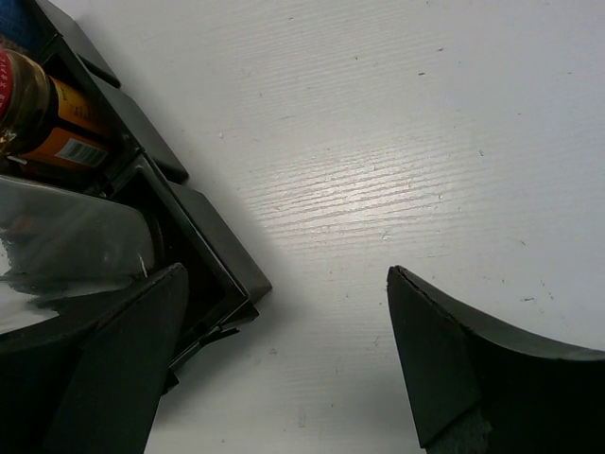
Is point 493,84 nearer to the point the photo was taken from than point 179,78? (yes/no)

Yes.

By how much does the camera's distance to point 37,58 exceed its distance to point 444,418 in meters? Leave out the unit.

0.18

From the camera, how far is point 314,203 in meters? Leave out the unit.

0.28

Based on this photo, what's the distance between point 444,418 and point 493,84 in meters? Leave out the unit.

0.24

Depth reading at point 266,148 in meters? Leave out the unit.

0.30

